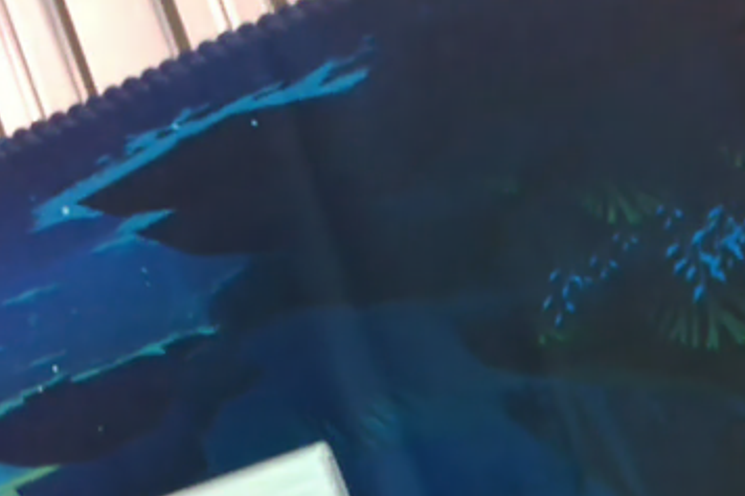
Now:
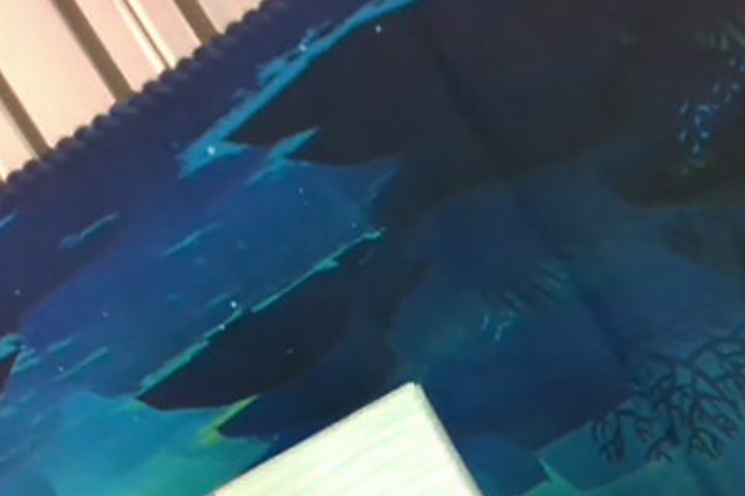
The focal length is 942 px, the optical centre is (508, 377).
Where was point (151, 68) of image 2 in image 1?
[26, 115]
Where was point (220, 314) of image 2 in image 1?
[40, 376]
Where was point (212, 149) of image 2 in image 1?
[66, 210]
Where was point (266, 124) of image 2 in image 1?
[123, 196]
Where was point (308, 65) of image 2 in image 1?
[176, 145]
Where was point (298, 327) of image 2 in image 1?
[114, 408]
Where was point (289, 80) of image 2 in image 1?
[155, 156]
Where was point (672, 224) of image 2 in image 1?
[516, 394]
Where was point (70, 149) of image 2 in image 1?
out of view
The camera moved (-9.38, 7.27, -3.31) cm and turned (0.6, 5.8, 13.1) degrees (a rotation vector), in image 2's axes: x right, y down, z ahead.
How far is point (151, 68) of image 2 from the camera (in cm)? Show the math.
Match in image 1: (26, 115)
Lens distortion: small
Corrected for the turn = (26, 115) rotated by (-0.6, -5.8, -13.1) degrees = (-149, 244)
Parallax in x = -149 − 151 = -300 px
Pixels from centre = -149 − 508 = -657 px
Depth = (focal length × move right − pixels from centre × move ahead) / parallax = (942 × (-9.38) − (-657) × (-3.31)) / (-300) = (-8835.96 − 2174.67) / (-300) = -11010.63 / (-300) = 36.7 cm
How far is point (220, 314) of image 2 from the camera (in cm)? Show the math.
Match in image 1: (40, 376)
Lens distortion: small
Corrected for the turn = (40, 376) rotated by (-0.6, -5.8, -13.1) degrees = (-71, 510)
Parallax in x = -71 − 220 = -291 px
Pixels from centre = -71 − 508 = -579 px
Depth = (focal length × move right − pixels from centre × move ahead) / parallax = (942 × (-9.38) − (-579) × (-3.31)) / (-291) = (-8835.96 − 1916.49) / (-291) = -10752.45 / (-291) = 37.0 cm
